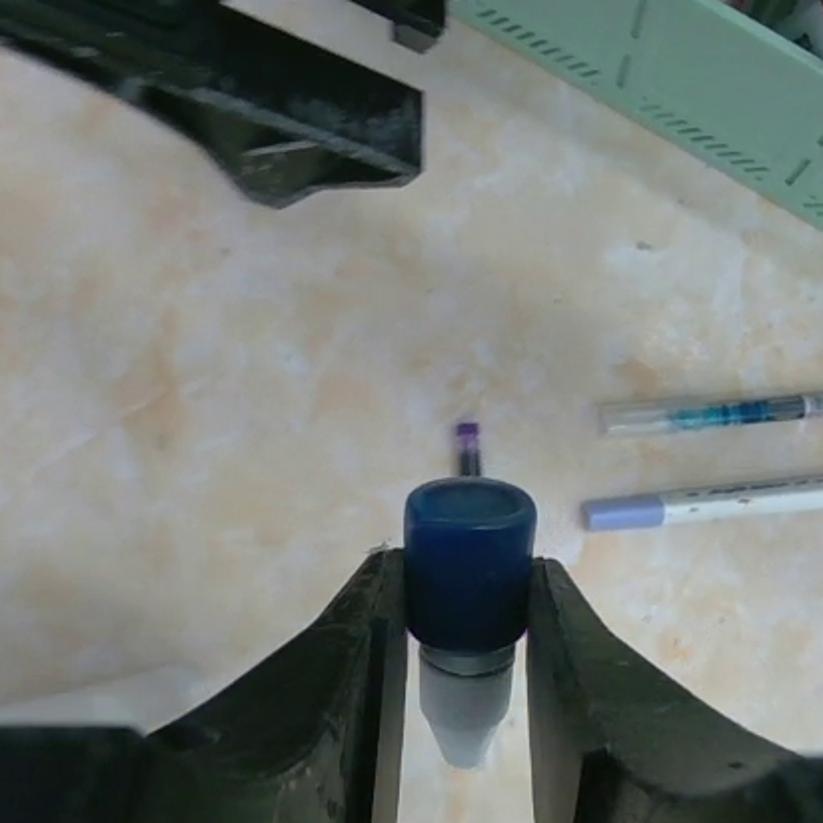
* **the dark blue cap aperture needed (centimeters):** 2.0
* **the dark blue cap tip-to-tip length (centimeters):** 2.8
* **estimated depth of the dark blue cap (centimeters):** 13.1
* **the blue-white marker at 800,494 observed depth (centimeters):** 35.1
